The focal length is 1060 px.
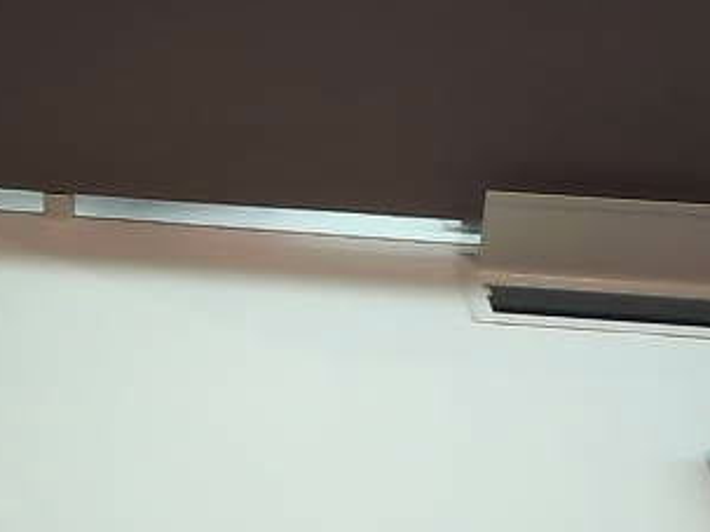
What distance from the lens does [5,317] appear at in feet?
2.029

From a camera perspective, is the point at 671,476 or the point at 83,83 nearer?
the point at 671,476

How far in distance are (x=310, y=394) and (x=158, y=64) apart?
30.7 cm

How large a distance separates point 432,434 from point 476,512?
0.226 ft

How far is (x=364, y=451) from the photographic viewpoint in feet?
1.655

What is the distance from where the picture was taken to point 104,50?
0.747 metres

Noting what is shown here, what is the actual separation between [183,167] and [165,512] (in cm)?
38.8

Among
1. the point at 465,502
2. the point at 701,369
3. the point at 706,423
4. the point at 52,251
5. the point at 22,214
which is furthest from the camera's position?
the point at 22,214

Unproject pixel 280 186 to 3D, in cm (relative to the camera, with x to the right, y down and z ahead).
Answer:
(-5.5, -5.9, 78.6)

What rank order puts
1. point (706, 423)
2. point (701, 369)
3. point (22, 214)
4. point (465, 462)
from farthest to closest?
point (22, 214) > point (701, 369) > point (706, 423) > point (465, 462)

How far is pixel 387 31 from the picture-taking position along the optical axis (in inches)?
29.09

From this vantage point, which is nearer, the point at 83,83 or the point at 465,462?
the point at 465,462

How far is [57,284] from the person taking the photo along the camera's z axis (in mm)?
674

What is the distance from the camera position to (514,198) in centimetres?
75.8

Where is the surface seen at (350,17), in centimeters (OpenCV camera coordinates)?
(-0.4, -16.7, 73.6)

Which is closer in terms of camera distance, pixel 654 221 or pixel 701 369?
pixel 701 369

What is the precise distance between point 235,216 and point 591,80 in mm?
275

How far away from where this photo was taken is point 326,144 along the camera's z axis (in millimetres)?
772

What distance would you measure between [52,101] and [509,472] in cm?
44.7

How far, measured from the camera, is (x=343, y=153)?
775 mm

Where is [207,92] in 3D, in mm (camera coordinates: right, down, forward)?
(-105, -123, 759)

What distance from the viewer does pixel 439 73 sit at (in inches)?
29.55
